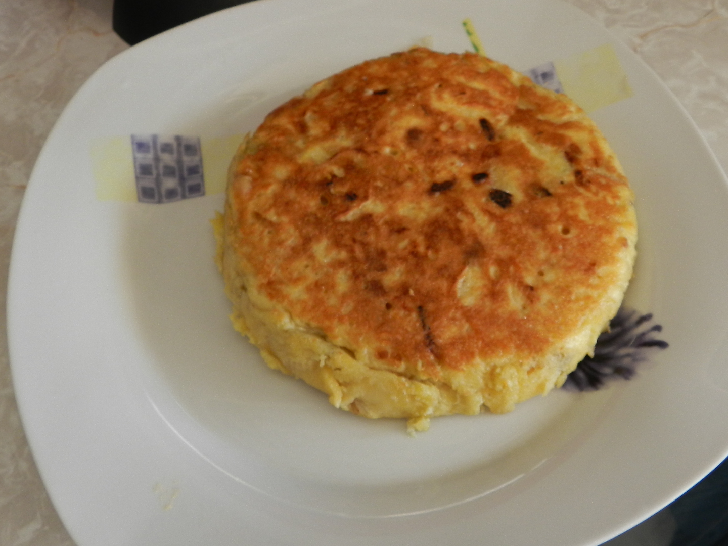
Input: How wide is the round potato omelette, so I know how far to open the claw? Tell me briefly.
Output: Close to 6.1 in.
